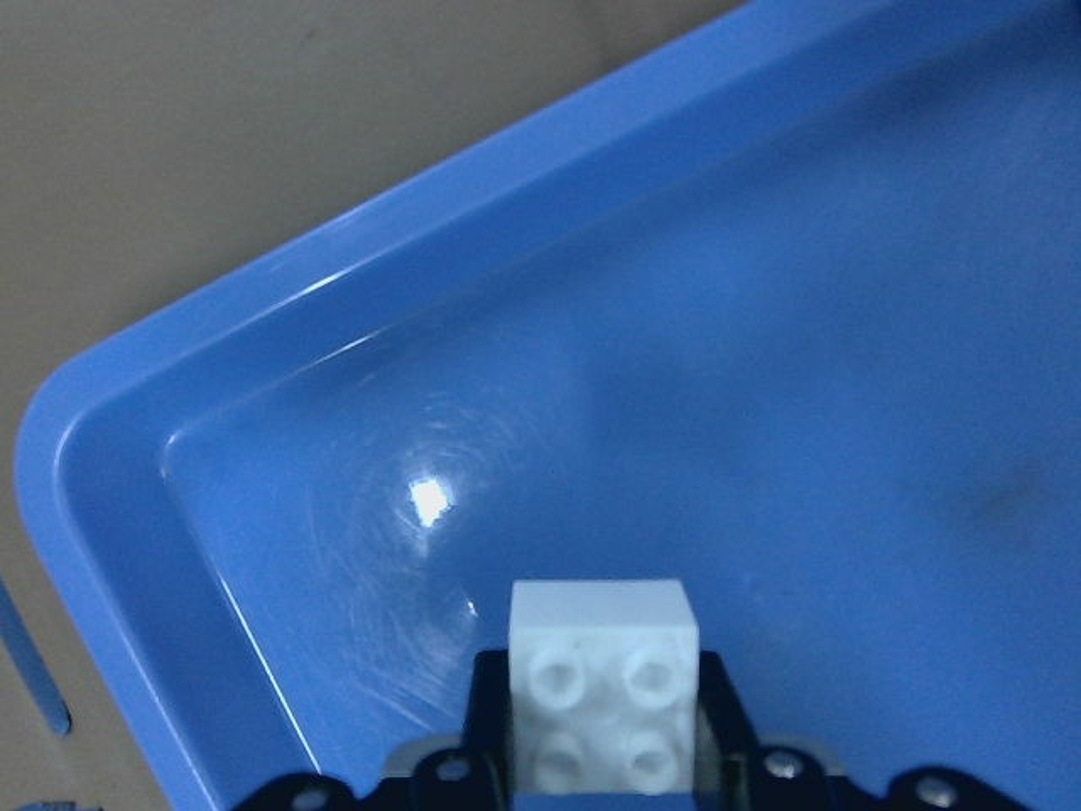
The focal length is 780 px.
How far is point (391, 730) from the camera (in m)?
0.235
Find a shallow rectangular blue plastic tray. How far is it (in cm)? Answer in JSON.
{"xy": [727, 328], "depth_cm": 20.5}
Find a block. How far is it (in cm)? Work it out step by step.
Location: (602, 649)
Endpoints: (510, 686), (696, 686)
Apparent size = 696 − 510 = 186 px
Actual size ≈ 3.3 cm
Depth = focal length × actual size / apparent size = 780 × 3.3 / 186 = 13.8 cm
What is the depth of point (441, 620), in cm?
22.8
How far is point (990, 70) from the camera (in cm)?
18.9
